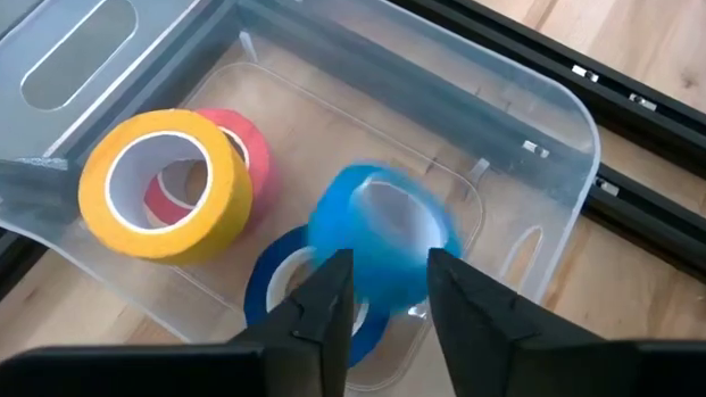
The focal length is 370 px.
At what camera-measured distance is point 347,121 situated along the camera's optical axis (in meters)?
0.216

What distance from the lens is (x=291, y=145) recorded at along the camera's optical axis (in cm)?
21.2

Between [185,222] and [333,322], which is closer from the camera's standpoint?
[333,322]

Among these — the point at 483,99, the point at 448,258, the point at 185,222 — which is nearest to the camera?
the point at 448,258

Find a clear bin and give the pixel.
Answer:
[536, 97]

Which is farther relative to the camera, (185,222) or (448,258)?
(185,222)

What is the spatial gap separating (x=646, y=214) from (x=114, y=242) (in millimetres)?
250

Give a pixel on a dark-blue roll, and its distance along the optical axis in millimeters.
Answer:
(268, 283), 160 millimeters

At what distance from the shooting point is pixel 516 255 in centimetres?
19.2

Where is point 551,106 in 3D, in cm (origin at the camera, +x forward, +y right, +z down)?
(20.9, 11.5, -5.3)

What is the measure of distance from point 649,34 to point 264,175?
0.858 feet

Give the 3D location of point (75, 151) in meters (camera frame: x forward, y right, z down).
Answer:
(0.184, -0.138, -0.023)

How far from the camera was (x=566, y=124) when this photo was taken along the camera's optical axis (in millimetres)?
206

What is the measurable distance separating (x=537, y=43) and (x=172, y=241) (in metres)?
0.235

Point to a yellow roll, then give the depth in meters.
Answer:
[160, 181], 0.162 meters

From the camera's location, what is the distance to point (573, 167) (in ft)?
0.651

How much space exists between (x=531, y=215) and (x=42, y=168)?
0.805 feet

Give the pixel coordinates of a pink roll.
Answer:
[242, 148]

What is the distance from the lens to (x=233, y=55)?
23.0cm

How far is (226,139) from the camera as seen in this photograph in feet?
0.513

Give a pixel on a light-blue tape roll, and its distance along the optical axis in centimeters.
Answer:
(376, 226), 13.7 centimeters

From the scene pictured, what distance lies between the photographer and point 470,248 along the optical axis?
0.193 m
